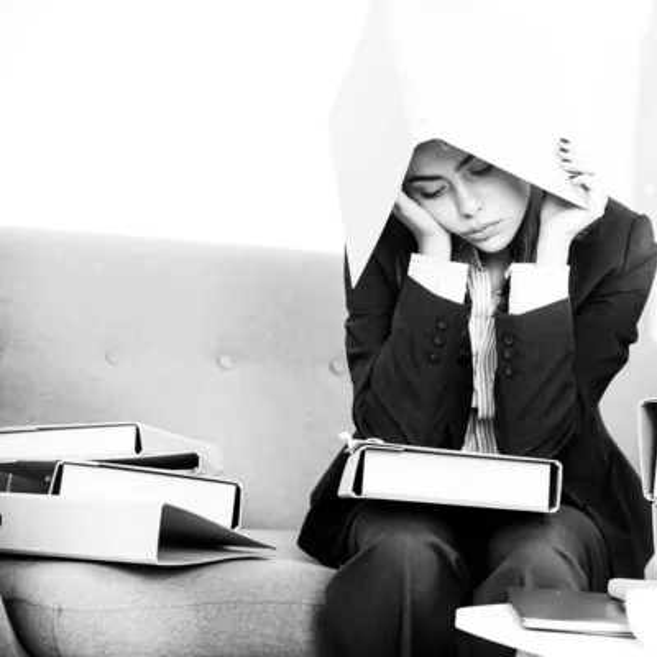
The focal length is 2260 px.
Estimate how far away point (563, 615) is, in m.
2.729
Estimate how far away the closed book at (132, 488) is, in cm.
335.7
